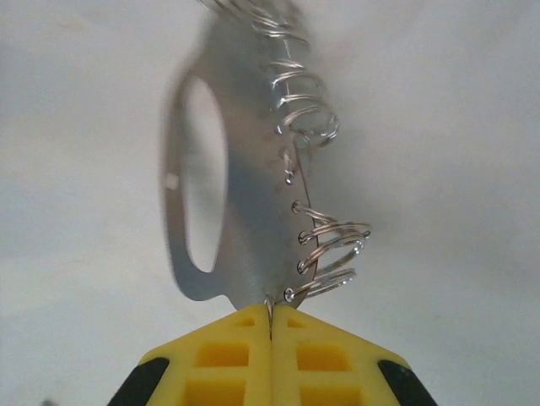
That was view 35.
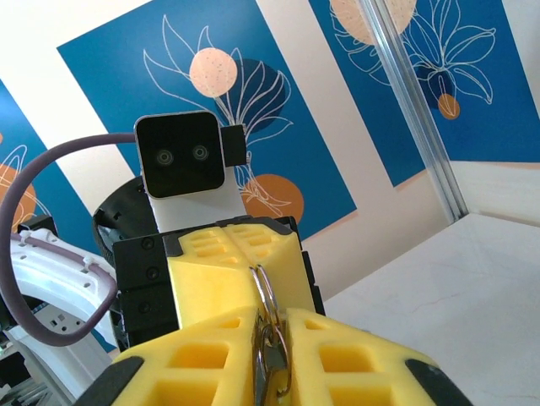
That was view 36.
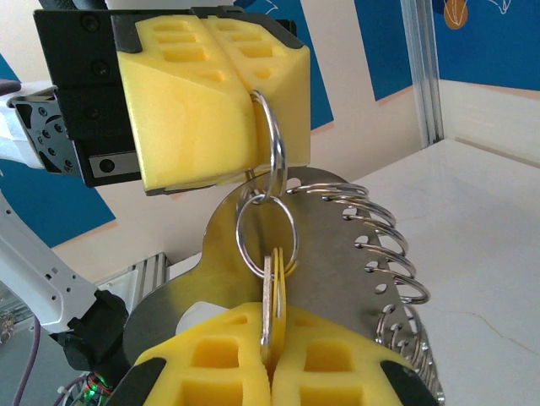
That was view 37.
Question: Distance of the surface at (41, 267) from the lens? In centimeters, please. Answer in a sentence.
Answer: The range from the camera to the surface at (41, 267) is 39.9 cm.

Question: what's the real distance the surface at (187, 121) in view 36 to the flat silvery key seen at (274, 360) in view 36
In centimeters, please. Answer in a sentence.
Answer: As the crow flies, the surface at (187, 121) in view 36 to the flat silvery key seen at (274, 360) in view 36 is 12.1 cm.

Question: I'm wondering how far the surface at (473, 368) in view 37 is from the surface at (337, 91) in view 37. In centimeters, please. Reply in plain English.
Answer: Straight-line distance, the surface at (337, 91) in view 37 to the surface at (473, 368) in view 37: 57.3 cm.

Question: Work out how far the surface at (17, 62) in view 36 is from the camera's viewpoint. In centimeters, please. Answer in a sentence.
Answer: The estimated depth of the surface at (17, 62) in view 36 from the camera is 64.5 cm.

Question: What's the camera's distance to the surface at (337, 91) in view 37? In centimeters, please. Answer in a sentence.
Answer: The camera depth at the surface at (337, 91) in view 37 is 73.2 cm.

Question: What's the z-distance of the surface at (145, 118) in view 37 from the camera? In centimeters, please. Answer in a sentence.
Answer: The z-distance from the camera to the surface at (145, 118) in view 37 is 7.6 cm.

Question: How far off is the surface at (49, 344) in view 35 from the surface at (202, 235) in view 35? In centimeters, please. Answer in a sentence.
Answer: Measured in 3D, the distance from the surface at (202, 235) in view 35 to the surface at (49, 344) in view 35 is 17.0 cm.

